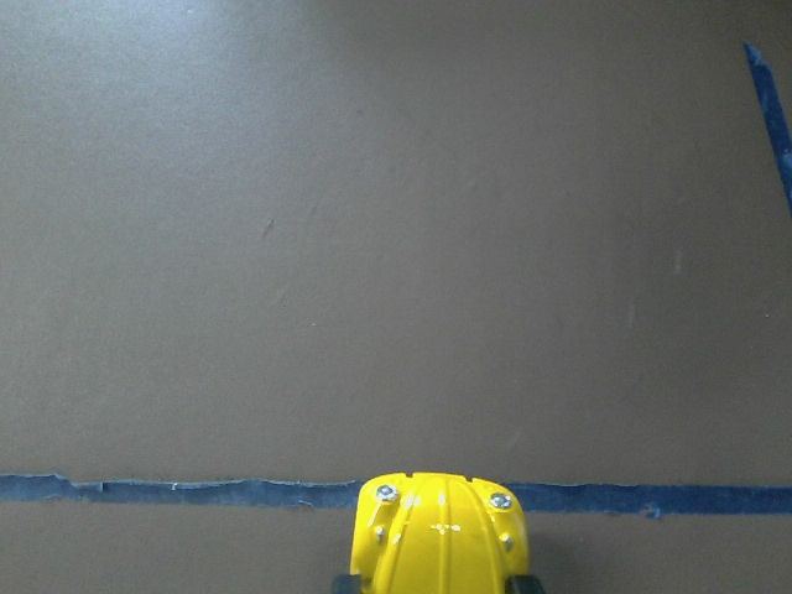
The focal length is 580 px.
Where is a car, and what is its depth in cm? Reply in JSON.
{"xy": [436, 532], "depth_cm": 15.0}
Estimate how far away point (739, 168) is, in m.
0.260
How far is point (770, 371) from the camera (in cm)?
22.6
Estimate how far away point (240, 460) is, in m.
0.213
